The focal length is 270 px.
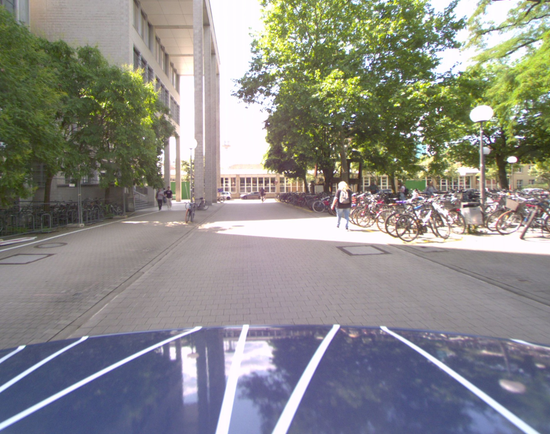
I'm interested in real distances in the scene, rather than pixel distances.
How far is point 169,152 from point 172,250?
25.1 meters

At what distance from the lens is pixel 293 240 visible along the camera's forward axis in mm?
8416

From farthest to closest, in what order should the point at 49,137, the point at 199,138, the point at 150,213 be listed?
the point at 199,138 → the point at 150,213 → the point at 49,137

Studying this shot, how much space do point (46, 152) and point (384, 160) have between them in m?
23.8

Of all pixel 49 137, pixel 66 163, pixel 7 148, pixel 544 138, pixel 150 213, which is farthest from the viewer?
pixel 544 138

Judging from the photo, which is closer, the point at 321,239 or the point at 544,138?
the point at 321,239

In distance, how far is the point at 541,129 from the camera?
101 ft

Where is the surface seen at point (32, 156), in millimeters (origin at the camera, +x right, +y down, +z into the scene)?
(-6860, -1669, 6697)

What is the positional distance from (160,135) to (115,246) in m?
9.43

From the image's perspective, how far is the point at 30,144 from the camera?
271 inches

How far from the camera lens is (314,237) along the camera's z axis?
28.8 ft

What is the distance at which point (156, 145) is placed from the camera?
1266 cm

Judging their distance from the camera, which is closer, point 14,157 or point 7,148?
point 7,148

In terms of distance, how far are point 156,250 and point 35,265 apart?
104 inches

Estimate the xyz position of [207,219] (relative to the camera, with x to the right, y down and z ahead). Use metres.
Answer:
(-3.85, 0.12, 14.62)

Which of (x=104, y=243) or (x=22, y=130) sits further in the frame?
(x=104, y=243)

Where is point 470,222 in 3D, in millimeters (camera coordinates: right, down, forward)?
(5379, 98, 8219)

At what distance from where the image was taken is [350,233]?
9.45 meters

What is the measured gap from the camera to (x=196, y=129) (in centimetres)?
1881

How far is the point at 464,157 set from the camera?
37870mm

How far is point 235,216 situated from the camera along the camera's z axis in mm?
15899

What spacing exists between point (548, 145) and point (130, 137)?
4129 centimetres

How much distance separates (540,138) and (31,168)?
1739 inches
